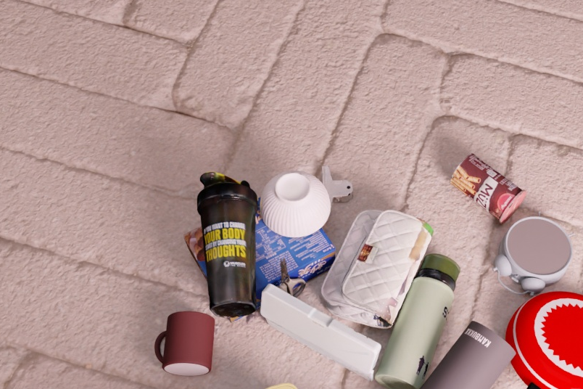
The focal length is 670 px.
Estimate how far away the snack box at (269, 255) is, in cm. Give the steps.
Opposite edges: (202, 274), (333, 245)
Real size ≈ 22.5 cm
Apparent size = sqrt((333 - 202)^2 + (274 - 245)^2) = 134 px
Distance = focal length * real size / apparent size = 670 * 22.5 / 134 = 112.5 cm
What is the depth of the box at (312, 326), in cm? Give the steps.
Opposite edges: (260, 299), (376, 363)
Real size ≈ 20.3 cm
Apparent size = sqrt((376 - 260)^2 + (363 - 299)^2) = 132 px
Distance = focal length * real size / apparent size = 670 * 20.3 / 132 = 103.0 cm
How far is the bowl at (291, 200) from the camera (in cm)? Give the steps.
Opposite edges: (259, 204), (331, 204)
Real size ≈ 11.7 cm
Apparent size = 331 - 259 = 72 px
Distance = focal length * real size / apparent size = 670 * 11.7 / 72 = 108.9 cm
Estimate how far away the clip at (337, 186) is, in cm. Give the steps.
Opposite edges: (321, 173), (352, 196)
Real size ≈ 6.9 cm
Apparent size = sqrt((352 - 321)^2 + (196 - 173)^2) = 39 px
Distance = focal length * real size / apparent size = 670 * 6.9 / 39 = 118.5 cm
